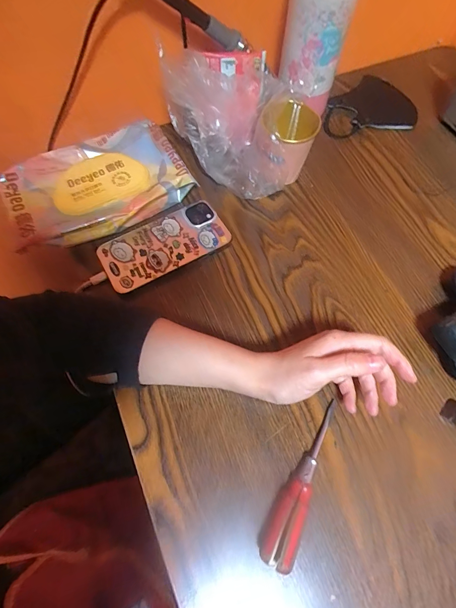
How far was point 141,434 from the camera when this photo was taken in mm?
308

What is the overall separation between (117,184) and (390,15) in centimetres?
49.1

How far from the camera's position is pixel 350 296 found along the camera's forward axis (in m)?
0.37

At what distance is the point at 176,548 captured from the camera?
270 mm

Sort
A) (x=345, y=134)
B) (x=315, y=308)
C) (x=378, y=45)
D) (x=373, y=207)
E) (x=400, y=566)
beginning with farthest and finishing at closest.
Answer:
(x=378, y=45)
(x=345, y=134)
(x=373, y=207)
(x=315, y=308)
(x=400, y=566)

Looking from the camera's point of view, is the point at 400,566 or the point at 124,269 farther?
the point at 124,269

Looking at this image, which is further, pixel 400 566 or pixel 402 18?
pixel 402 18

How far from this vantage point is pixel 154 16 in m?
0.42

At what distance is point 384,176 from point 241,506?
43.0 cm

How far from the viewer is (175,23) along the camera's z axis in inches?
17.76

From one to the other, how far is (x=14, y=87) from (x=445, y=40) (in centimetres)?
67.4

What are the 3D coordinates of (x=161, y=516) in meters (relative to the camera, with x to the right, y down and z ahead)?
(-0.057, 0.182, 0.279)

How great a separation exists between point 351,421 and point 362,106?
17.68 inches

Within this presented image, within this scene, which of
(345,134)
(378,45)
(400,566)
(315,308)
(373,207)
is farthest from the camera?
(378,45)

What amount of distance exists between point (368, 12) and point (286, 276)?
42.8cm

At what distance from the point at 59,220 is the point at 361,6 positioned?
1.668 feet

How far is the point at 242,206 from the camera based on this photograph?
425 mm

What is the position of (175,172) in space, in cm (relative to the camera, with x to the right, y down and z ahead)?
(-6.3, -16.0, 39.6)

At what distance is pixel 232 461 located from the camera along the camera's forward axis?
0.30 metres

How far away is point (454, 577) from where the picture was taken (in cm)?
26.5

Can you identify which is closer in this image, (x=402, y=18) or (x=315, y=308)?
(x=315, y=308)

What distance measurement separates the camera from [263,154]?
391 millimetres

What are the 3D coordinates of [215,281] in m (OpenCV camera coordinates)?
(-0.015, -0.027, 0.380)
